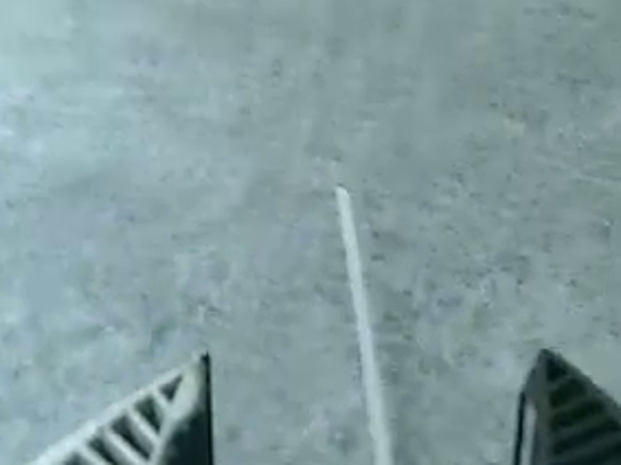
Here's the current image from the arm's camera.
- camera-to-point at column 334, row 400 distance (cm): 24.0
- the point at column 472, row 290 → the point at column 40, row 110 length (cm): 14.1
- nearest to cam (the point at column 472, row 290|the point at column 40, row 110): point at column 472, row 290
- sensor-to-point at column 183, row 290 distance (cm): 26.1
- measured distance the point at column 600, row 132 to the point at column 433, row 332 (cm): 7.5
